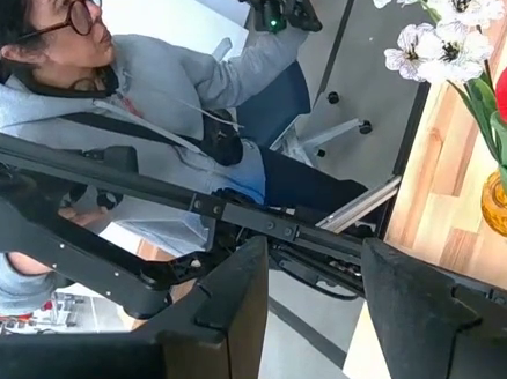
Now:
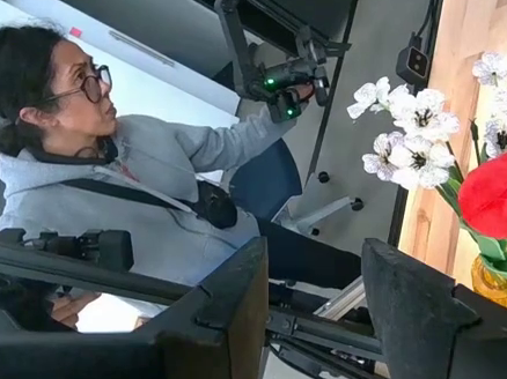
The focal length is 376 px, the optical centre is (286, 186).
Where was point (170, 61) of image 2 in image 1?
out of view
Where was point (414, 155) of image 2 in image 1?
[446, 46]
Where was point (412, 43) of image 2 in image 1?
out of view
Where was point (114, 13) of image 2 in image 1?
out of view
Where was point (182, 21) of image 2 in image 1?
out of view
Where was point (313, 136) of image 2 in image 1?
[325, 54]
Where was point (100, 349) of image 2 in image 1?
on the gripper
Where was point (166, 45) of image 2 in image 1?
out of view
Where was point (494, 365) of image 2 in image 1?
on the gripper
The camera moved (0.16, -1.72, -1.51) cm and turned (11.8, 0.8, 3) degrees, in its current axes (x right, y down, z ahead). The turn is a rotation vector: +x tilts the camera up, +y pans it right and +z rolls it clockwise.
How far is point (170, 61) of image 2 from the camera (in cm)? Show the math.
In image 1: out of view, so can't triangulate
Estimated depth ≈ 322.4 cm
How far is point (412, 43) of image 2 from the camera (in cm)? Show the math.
In image 1: out of view, so can't triangulate
Estimated depth ≈ 61.8 cm
